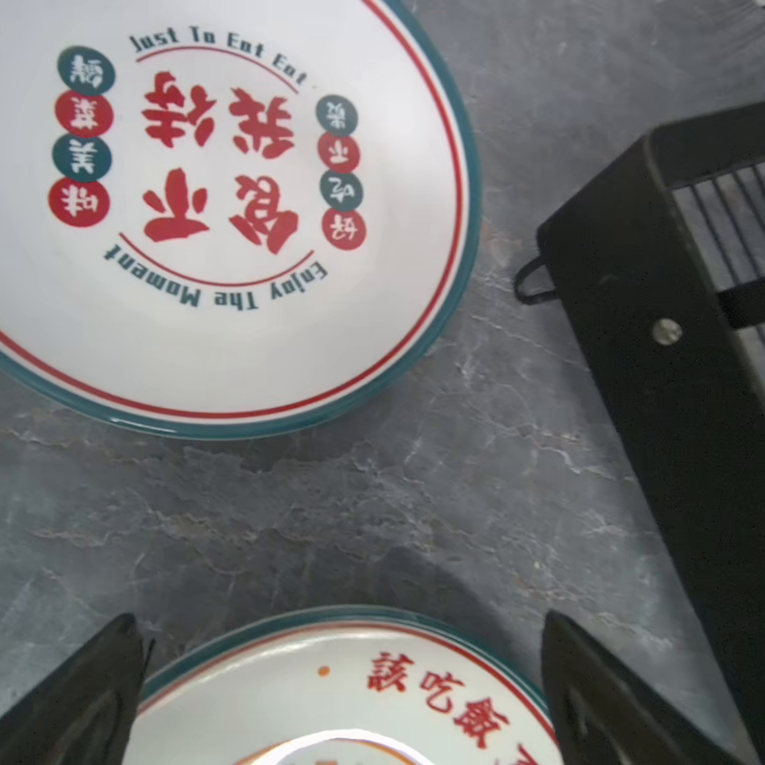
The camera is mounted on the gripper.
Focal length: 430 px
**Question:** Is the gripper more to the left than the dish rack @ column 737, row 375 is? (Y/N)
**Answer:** Y

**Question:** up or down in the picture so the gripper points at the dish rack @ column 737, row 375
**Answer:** Up

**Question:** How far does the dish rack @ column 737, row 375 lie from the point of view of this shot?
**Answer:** 126 mm

